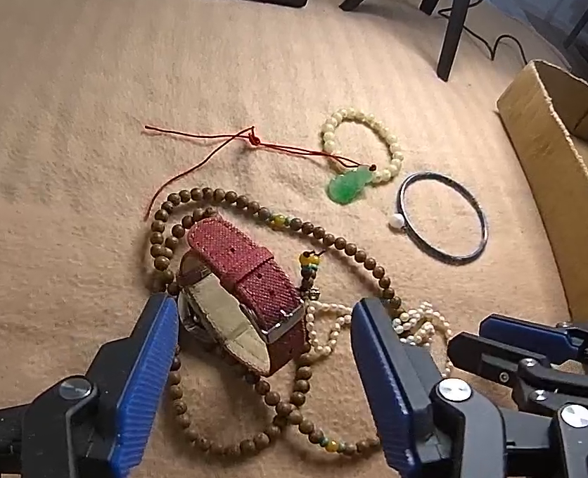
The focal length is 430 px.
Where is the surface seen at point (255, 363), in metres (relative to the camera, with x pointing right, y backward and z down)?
(-0.016, -0.184, 0.055)

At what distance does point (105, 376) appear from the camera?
86 millimetres

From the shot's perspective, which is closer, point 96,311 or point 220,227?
point 220,227

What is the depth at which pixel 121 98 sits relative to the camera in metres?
0.244

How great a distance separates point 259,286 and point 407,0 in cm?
45.7

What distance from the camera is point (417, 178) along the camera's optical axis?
289mm

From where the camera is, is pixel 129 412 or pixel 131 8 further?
pixel 131 8

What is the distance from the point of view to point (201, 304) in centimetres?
18.3

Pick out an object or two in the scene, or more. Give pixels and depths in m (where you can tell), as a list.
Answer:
- brown wooden bead necklace (232,200)
- pale bead bracelet (363,141)
- dark bangle (442,223)
- red-strapped watch (240,298): 0.145 m

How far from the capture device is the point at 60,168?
207 mm

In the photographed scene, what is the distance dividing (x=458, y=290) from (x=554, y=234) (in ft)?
0.389

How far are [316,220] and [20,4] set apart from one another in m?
0.287

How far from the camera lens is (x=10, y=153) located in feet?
0.655

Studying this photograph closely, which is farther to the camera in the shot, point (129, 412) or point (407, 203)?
point (407, 203)

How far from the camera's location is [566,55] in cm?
156.9

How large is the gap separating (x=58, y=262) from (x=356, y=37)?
317 mm

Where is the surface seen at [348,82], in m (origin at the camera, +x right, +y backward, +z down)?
(0.044, -0.322, -0.121)

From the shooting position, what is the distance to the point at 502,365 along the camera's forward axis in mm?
177
